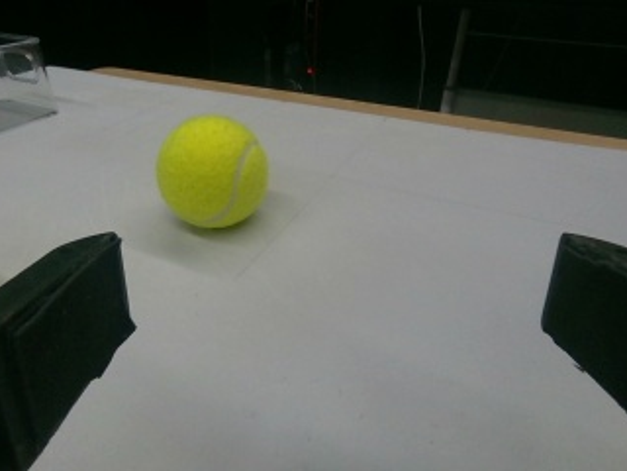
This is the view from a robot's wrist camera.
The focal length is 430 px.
[INFO] camera range to the spot at pixel <520, 309>: 21.0 centimeters
[INFO] depth to the spot at pixel <345, 85>: 173.9 centimeters
[INFO] the spot at pixel <463, 442> z distance from camera: 15.2 centimeters
